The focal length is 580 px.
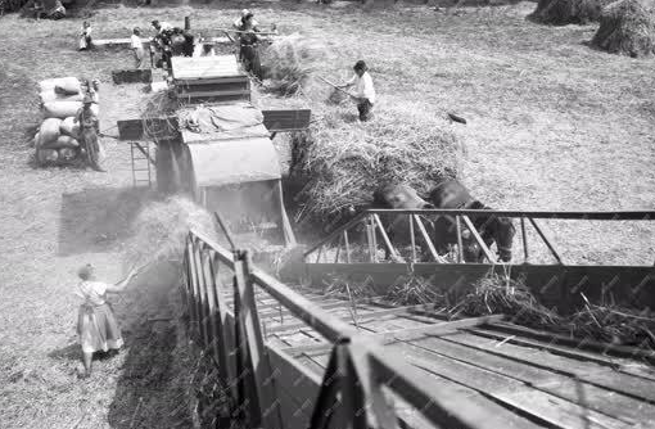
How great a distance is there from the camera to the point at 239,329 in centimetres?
400

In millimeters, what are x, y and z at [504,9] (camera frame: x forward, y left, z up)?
(28909, -8936, 10367)

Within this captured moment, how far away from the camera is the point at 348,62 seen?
18917 millimetres

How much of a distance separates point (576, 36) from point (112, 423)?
23.6m

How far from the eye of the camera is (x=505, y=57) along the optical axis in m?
21.2

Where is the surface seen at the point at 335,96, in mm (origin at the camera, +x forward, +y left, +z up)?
(15805, -235, 3194)

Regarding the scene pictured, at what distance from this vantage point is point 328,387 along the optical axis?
2.34m

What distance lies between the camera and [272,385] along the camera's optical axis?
12.1ft

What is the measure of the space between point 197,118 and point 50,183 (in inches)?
211

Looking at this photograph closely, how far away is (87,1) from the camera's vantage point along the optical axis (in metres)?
29.5

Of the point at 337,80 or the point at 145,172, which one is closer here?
the point at 145,172

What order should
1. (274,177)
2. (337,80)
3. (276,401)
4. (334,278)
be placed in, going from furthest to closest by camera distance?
1. (337,80)
2. (274,177)
3. (334,278)
4. (276,401)

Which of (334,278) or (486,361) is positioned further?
(334,278)

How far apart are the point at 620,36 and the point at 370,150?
16293 millimetres

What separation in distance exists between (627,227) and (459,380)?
815cm

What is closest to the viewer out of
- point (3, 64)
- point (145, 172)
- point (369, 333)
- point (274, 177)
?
point (369, 333)

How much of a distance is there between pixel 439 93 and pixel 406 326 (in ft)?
44.3

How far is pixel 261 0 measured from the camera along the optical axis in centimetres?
2982

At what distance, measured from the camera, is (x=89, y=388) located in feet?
24.1

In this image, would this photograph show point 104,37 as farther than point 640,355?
Yes

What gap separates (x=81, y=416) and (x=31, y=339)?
1.95 metres

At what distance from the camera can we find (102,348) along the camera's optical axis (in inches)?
302

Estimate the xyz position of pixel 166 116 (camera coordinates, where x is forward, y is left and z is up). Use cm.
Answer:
(1015, 275, 169)
